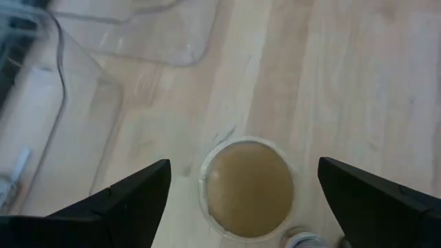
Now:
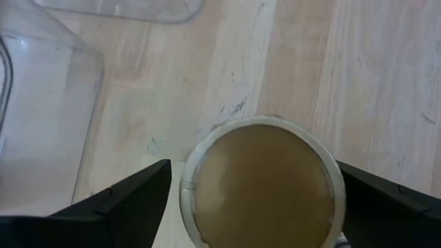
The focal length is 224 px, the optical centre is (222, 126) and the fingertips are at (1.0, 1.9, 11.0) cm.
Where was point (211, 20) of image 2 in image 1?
[211, 65]
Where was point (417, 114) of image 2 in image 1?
[366, 143]
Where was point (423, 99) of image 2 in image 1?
[370, 132]
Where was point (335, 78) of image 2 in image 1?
[305, 112]
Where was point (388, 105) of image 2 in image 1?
[345, 135]
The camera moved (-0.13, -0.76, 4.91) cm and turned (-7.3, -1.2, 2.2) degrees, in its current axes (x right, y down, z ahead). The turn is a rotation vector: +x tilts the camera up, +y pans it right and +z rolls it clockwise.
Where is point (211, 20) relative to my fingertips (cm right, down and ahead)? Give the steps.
Same point in image 1: (211, 65)
Lens distortion: small
With the camera's turn undone = (211, 65) rotated by (7.3, 1.2, -2.2) degrees = (212, 34)
Disparity in y = 34 - 20 = 14 px
Pixels from centre = 34 - 126 = -92 px
Depth = (focal length * move down - pixels from centre * move ahead) / disparity = (224 * (-0.76) - (-92) * 4.91) / 14 = (-170.24 - (-451.72)) / 14 = 281.48 / 14 = 20.1 cm
Right of the camera = (x - centre x) * depth / focal length = (211 - 222) * 20.1 / 224 = -1.0 cm
Down from the camera = (y - centre y) * depth / focal length = (20 - 126) * 20.1 / 224 = -9.5 cm
Offset = (right, down, depth) - fingertips = (-1.0, -9.5, 20.1) - (1.0, 1.9, 11.0) = (-2.0, -11.4, 9.1) cm
If I closed now, would that point be between the fingertips? no
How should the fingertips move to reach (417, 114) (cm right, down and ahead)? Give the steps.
Same point in image 1: (366, 143)
Lens distortion: small
With the camera's turn undone = (366, 143) rotated by (7.3, 1.2, -2.2) degrees = (373, 109)
Disparity in x = 373 - 417 = -44 px
Pixels from centre = 373 - 222 = 151 px
Depth = (focal length * move right - pixels from centre * move ahead) / disparity = (224 * (-0.13) - 151 * 4.91) / (-44) = (-29.12 - 741.41) / (-44) = -770.53 / (-44) = 17.5 cm
Right of the camera ~ 15.5 cm
Down from the camera ~ -1.0 cm
Offset = (right, down, depth) - fingertips = (15.5, -1.0, 17.5) - (1.0, 1.9, 11.0) = (14.5, -2.9, 6.5) cm
If I closed now, would that point be between the fingertips? no
